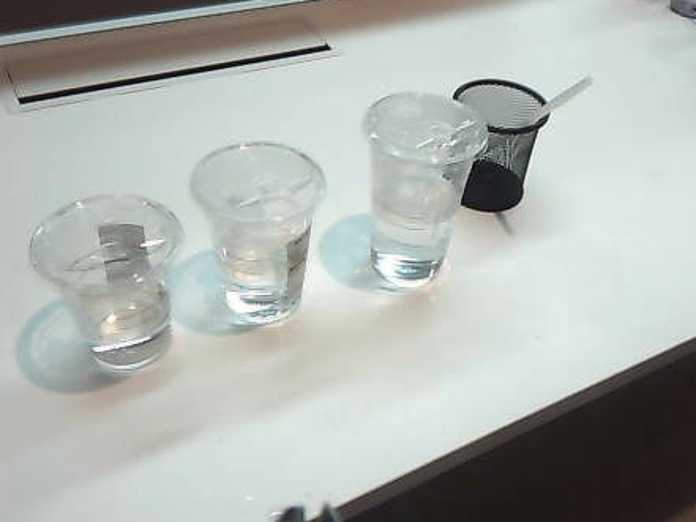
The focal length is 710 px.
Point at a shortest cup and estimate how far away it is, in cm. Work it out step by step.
Pixel: (104, 248)
Endpoints: (77, 201), (168, 339)
Size in pixels = √((168 − 77)² + (339 − 201)²) = 165 px
Actual size ≈ 12.1 cm
Depth = focal length × actual size / size in pixels = 710 × 12.1 / 165 = 52.1 cm
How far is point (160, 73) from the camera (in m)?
0.86
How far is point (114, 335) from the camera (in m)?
0.51
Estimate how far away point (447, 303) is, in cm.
61.4
